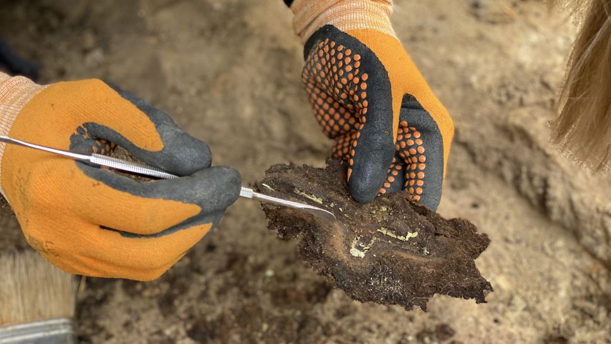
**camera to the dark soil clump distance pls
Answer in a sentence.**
By my estimate, the dark soil clump is 40.1 centimeters from the camera.

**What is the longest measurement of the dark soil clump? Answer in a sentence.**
At full length, the dark soil clump measures close to 16.0 centimeters.

